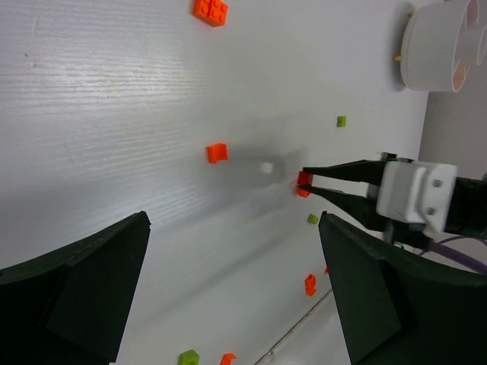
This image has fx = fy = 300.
Operator: If the green lego at (342, 119) were moved to exactly where the orange lego at (217, 151) is, would it look bigger in the photo?
Robot: Yes
Operator: Shifting the orange lego at (217, 151) which way, right or left in the camera view, would widen the horizontal gap between it and the green lego at (342, 119)?
Robot: Left
Operator: Calling sorted(objects, key=lambda o: o.y) on pixel coordinates with y pointing down, which is last, the orange lego at (217, 151) or the lime-green brick at (312, 217)?
Robot: The lime-green brick
Operator: Would the green lego at (342, 119) need a longer hook than the orange lego at (217, 151) to pull it in to the camera?
Robot: Yes
Operator: A mislabeled point sits on the orange lego at (217, 151) although it was supposed to mark the lime-green brick at (312, 217). Is the mistake an offset to the left or right?
Robot: Left
